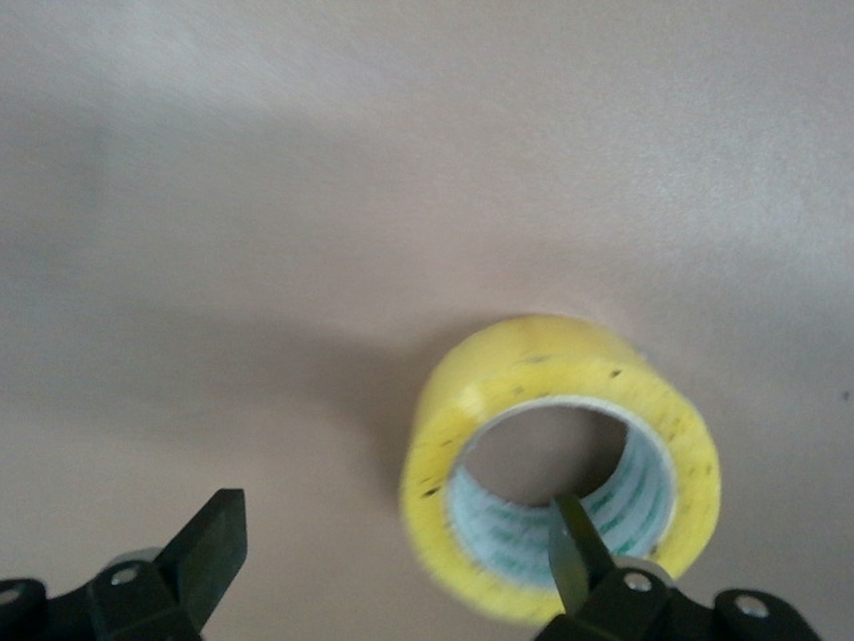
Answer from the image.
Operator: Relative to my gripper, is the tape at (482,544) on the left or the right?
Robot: right
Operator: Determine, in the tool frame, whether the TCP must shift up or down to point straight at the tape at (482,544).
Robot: down
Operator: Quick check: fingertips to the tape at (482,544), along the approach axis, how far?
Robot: ~1.4 inches
